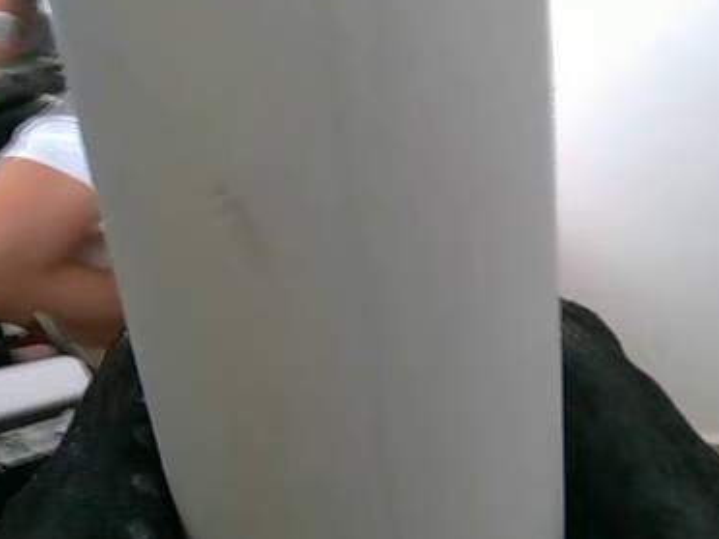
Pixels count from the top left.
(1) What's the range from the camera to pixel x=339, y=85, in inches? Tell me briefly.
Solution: Pixel x=339, y=85 sits 2.5in from the camera.
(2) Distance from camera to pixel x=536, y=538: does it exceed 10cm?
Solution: no
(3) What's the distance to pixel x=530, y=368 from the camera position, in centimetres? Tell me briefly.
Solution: From the lens, pixel x=530, y=368 is about 6.0cm away.
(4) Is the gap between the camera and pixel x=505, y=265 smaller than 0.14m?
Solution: yes
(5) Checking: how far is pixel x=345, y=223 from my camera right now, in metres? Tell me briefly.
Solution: From where the picture was taken, pixel x=345, y=223 is about 0.063m away.
